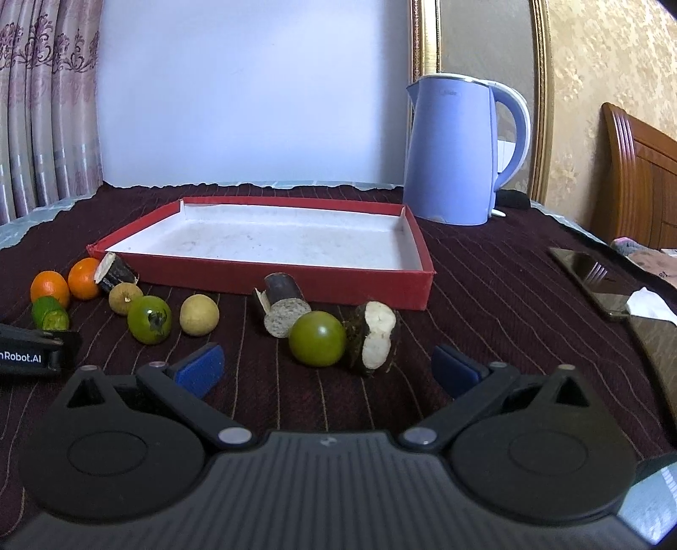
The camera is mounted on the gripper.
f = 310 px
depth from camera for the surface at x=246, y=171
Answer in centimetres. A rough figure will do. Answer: Close to 98 cm.
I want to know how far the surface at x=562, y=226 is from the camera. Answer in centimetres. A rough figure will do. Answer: I'd say 47 cm.
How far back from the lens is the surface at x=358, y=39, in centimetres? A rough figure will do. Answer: About 75 cm from the camera.
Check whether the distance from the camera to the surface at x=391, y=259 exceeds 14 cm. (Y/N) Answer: Y
